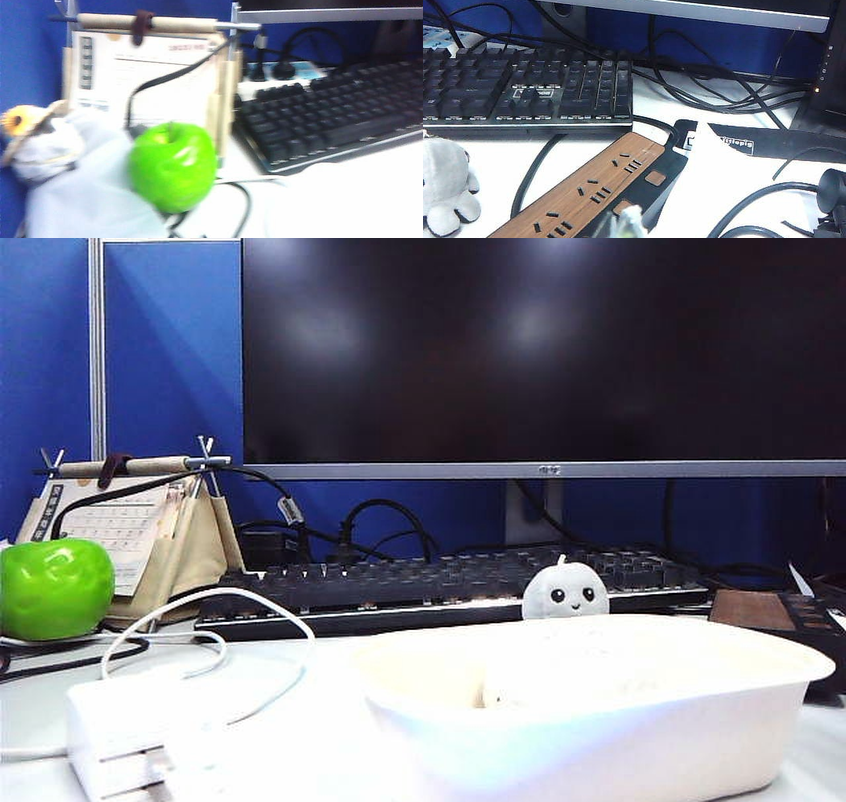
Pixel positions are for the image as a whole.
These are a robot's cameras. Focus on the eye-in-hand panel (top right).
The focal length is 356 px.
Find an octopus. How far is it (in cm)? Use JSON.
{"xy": [429, 191], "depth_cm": 26.3}
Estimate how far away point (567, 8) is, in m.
0.490
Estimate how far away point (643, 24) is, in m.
0.544
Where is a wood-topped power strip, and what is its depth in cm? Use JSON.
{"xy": [575, 204], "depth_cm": 26.4}
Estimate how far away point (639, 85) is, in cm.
50.8
